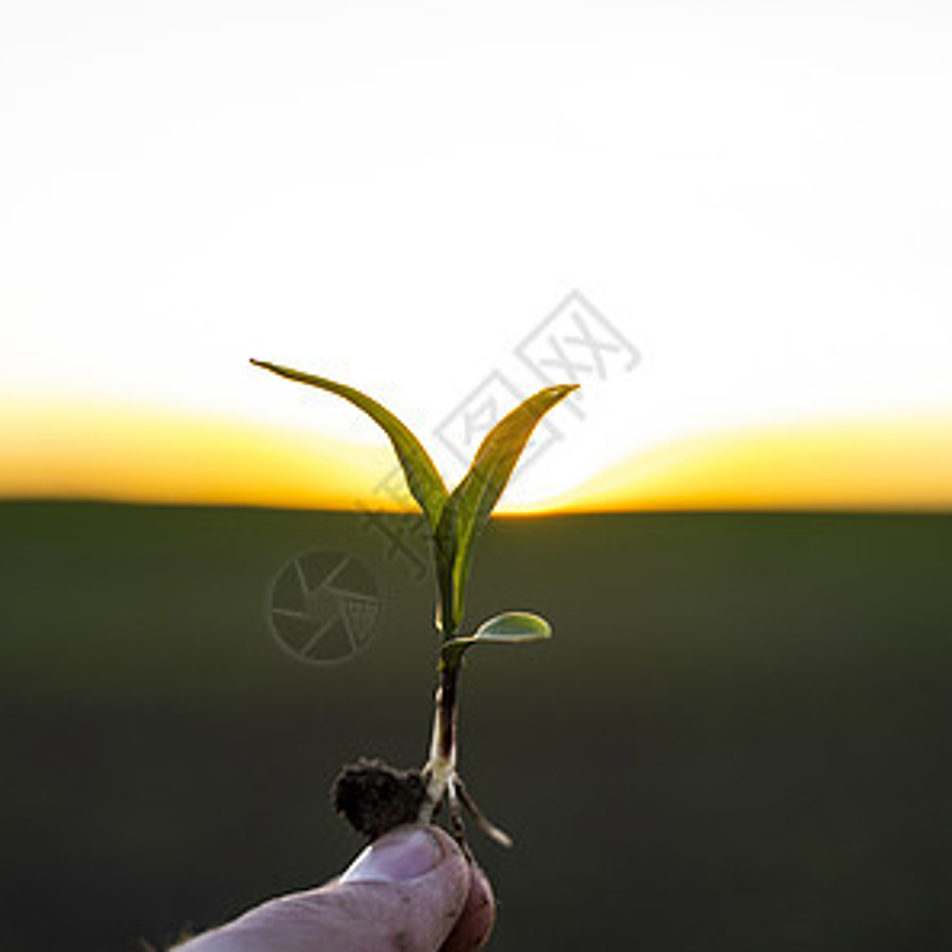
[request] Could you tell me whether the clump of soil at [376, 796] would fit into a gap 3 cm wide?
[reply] yes
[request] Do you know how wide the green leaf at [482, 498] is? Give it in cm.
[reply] 0.7 cm
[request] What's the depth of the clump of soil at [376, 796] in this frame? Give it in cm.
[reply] 27.3 cm
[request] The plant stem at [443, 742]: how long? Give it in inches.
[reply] 1.0 in
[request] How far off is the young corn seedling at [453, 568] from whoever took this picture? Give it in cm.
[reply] 29.1 cm
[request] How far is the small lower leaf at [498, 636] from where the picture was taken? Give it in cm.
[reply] 27.5 cm
